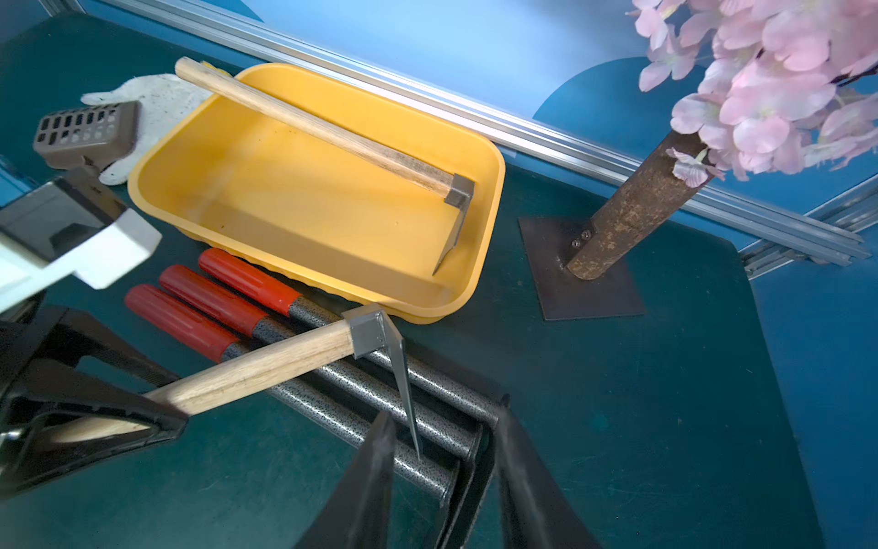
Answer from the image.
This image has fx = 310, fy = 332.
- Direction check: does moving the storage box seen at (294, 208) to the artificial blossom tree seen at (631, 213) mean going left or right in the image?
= right
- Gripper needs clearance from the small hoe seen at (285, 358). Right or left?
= right
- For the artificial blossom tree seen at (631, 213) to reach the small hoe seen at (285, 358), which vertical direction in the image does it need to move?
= down
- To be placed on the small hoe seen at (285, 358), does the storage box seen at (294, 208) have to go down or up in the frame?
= down
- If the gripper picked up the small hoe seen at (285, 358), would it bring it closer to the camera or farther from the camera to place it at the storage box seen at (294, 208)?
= farther
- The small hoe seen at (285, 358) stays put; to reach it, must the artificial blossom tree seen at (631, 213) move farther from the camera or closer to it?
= closer
